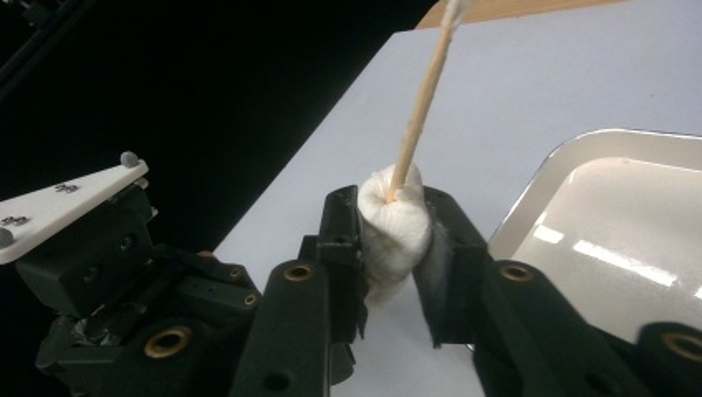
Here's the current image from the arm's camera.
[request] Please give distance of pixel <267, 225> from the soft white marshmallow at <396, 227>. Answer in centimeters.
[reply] Around 35.7 cm.
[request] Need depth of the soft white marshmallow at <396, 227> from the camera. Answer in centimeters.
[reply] It's roughly 8.7 cm from the lens.
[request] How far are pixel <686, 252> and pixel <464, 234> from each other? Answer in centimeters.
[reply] Estimated: 15.7 cm.
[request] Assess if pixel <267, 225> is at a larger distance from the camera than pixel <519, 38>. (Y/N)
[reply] Y.
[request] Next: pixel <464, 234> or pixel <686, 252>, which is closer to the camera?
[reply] Looks like pixel <464, 234>.
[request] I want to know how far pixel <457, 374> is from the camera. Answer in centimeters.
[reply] About 19.8 cm.
